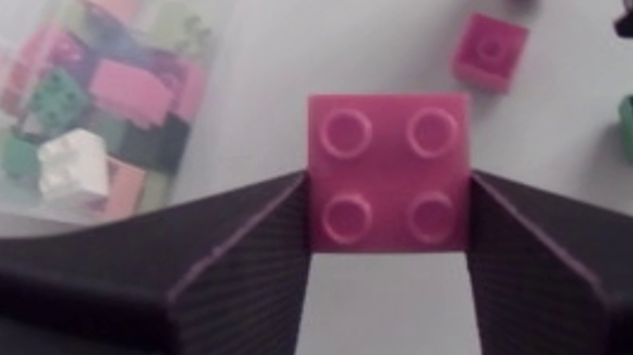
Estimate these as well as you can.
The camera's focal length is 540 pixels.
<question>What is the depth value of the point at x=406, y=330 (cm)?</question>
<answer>26 cm</answer>
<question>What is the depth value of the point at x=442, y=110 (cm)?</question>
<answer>10 cm</answer>
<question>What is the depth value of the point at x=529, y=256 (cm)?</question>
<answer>7 cm</answer>
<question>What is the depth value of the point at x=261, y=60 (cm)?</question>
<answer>31 cm</answer>
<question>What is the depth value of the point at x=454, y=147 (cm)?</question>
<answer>10 cm</answer>
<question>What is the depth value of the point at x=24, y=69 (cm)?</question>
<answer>17 cm</answer>
